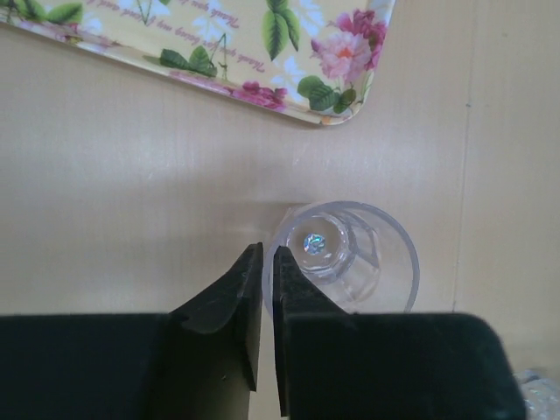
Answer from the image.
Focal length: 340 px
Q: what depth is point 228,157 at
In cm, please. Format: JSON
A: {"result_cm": 19.3}
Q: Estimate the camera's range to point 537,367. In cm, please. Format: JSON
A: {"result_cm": 25.9}
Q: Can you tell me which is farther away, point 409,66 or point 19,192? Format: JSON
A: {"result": "point 409,66"}
